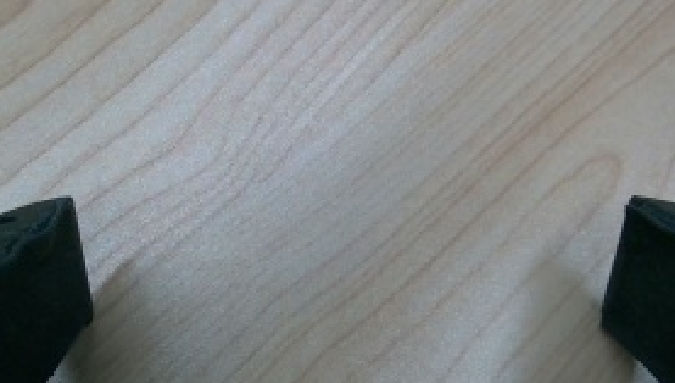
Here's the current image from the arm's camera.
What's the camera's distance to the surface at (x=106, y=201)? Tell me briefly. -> The surface at (x=106, y=201) sits about 10.2 cm away.
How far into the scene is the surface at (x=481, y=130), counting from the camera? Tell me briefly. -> Roughly 11.3 cm.
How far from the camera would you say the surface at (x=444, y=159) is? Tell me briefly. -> Its depth is about 11.0 cm.
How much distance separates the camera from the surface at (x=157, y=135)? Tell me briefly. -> 10.9 cm, roughly.
